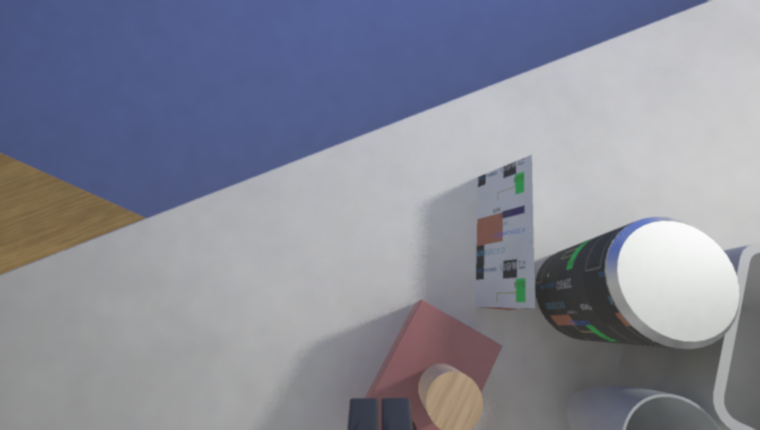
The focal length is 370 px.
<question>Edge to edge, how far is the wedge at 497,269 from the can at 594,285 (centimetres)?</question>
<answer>1.9</answer>
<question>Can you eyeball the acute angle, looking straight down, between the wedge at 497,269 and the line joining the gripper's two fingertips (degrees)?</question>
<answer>84</answer>
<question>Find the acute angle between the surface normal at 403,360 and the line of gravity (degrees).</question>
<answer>0</answer>
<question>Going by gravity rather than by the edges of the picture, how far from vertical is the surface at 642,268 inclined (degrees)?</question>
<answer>90</answer>
